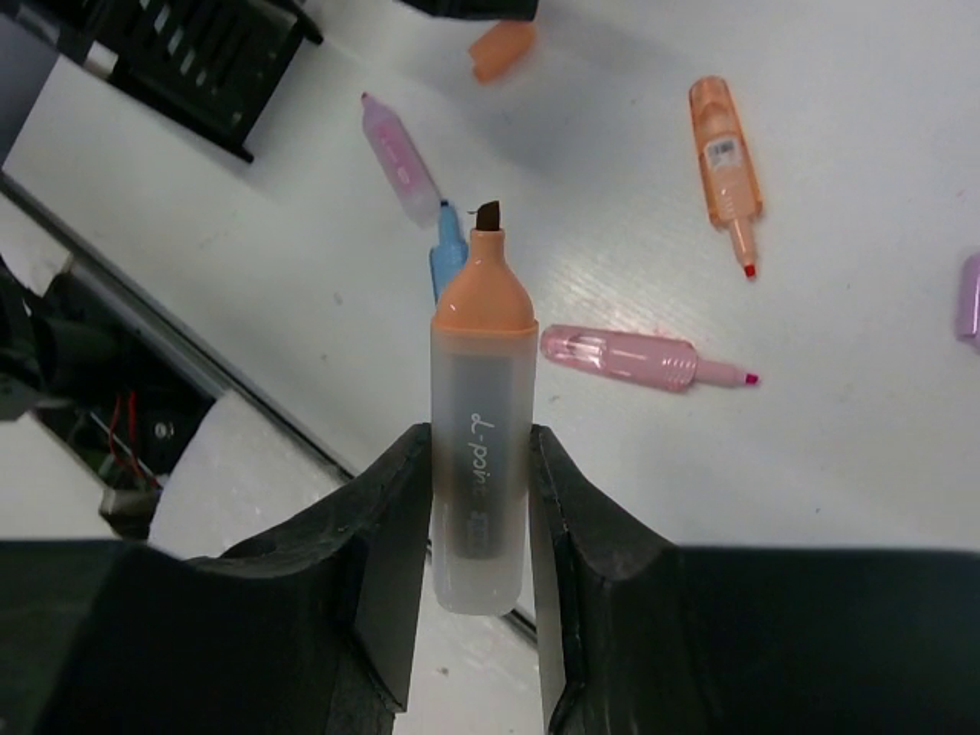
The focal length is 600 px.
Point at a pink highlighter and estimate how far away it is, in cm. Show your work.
Pixel: (648, 360)
Edges: (645, 385), (653, 335)
Apparent span = sqrt((653 - 645)^2 + (385 - 335)^2) = 51 px
Real span ≈ 2.7 cm
Depth = focal length * real span / apparent span = 600 * 2.7 / 51 = 31.8 cm
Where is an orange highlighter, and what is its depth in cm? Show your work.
Pixel: (732, 195)
Edges: (706, 77), (751, 277)
Apparent span = sqrt((751 - 706)^2 + (277 - 77)^2) = 205 px
Real span ≈ 11.4 cm
Depth = focal length * real span / apparent span = 600 * 11.4 / 205 = 33.4 cm
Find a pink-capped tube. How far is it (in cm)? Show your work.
Pixel: (406, 172)
Edges: (383, 167), (415, 150)
Apparent span = sqrt((415 - 383)^2 + (167 - 150)^2) = 36 px
Real span ≈ 2.4 cm
Depth = focal length * real span / apparent span = 600 * 2.4 / 36 = 40.0 cm
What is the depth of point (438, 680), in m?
0.343
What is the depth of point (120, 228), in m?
0.482
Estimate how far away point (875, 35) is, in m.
0.311
